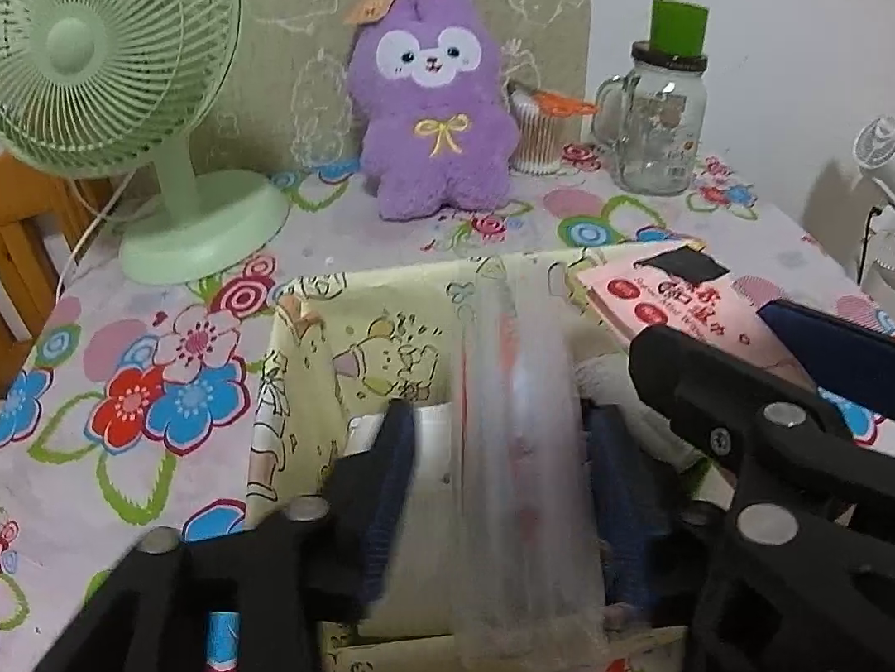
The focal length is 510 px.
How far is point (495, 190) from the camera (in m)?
0.431
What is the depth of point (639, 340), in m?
0.110
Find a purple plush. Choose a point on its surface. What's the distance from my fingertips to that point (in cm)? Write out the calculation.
Where the fingertips would meet: pixel (498, 414), depth ≈ 13.1 cm
Purple plush: pixel (422, 79), depth ≈ 39.5 cm
Ahead = object depth − fingertip depth = 39.5 − 13.1 = 26.4 cm
Right of the fingertips ≈ -6.4 cm
Down from the fingertips ≈ -20.2 cm
Straight-line distance = √(ahead² + right² + down²) = √(26.4² + (-6.4)² + (-20.2)²) = 33.9 cm
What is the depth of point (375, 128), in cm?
40.6
